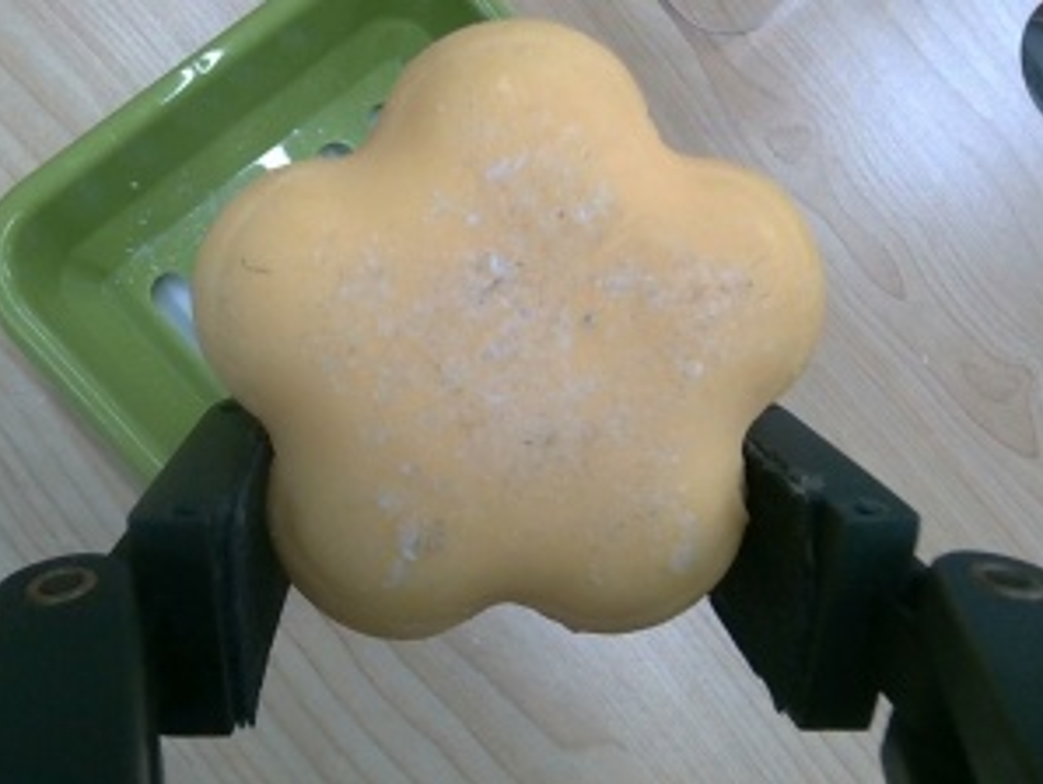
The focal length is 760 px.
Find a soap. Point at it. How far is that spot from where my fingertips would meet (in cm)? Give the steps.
Where the fingertips would meet: pixel (506, 463), depth ≈ 11.2 cm
Soap: pixel (502, 330), depth ≈ 7.4 cm
Ahead = object depth - fingertip depth = 7.4 - 11.2 = -3.8 cm
Right of the fingertips ≈ -0.3 cm
Down from the fingertips ≈ -1.5 cm
Total distance = sqrt(ahead^2 + right^2 + down^2) = sqrt((-3.8)^2 + (-0.3)^2 + (-1.5)^2) = 4.1 cm
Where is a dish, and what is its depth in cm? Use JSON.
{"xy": [99, 264], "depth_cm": 16.2}
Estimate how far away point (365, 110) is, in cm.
17.3
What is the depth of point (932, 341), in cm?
22.8
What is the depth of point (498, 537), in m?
0.08
